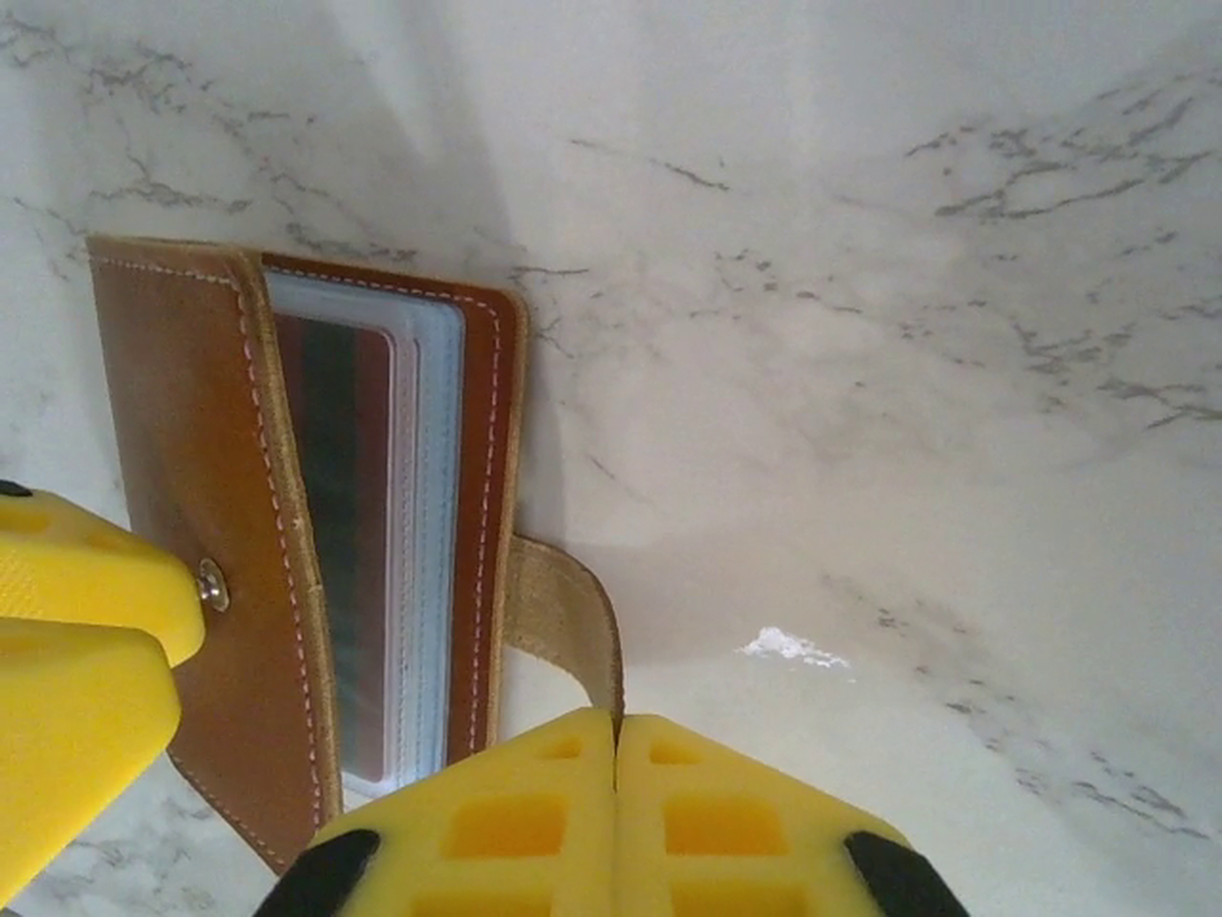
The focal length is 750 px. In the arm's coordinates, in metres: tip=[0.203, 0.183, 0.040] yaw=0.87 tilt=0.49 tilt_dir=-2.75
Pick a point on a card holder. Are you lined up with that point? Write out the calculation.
Card holder: at (191, 554)
Going straight down, the gripper lands at: (698, 653)
Gap right in the picture ≈ -0.072 m
Gap up in the picture ≈ 0.017 m
Picture right, in the arm's axes = (cos(yaw), sin(yaw)) = (cos(0.87), sin(0.87)) = (0.645, 0.764)
Picture up, in the arm's axes = (-sin(yaw), cos(yaw)) = (-0.764, 0.645)
Move = gap right * picture right + gap up * picture up = -0.072 * (0.645, 0.764) + 0.017 * (-0.764, 0.645) = (-0.059, -0.044) m
Goal = tip + move = (0.203, 0.183) + (-0.059, -0.044) = (0.144, 0.139) m
Distance to move = sqrt((-0.059)^2 + (-0.044)^2) = 0.074 m
Lined up (within 0.02 m)? 0.074 >= 0.02, so no
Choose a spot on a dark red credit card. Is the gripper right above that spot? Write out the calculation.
Dark red credit card: at (344, 516)
Going straight down, the gripper lands at: (698, 653)
Gap right in the picture ≈ -0.045 m
Gap up in the picture ≈ 0.025 m
Picture right, in the arm's axes = (cos(yaw), sin(yaw)) = (cos(0.87), sin(0.87)) = (0.645, 0.764)
Picture up, in the arm's axes = (-sin(yaw), cos(yaw)) = (-0.764, 0.645)
Move = gap right * picture right + gap up * picture up = -0.045 * (0.645, 0.764) + 0.025 * (-0.764, 0.645) = (-0.048, -0.018) m
Goal = tip + move = (0.203, 0.183) + (-0.048, -0.018) = (0.155, 0.165) m
Distance to move = sqrt((-0.048)^2 + (-0.018)^2) = 0.051 m
Lined up (within 0.02 m)? 0.051 >= 0.02, so no
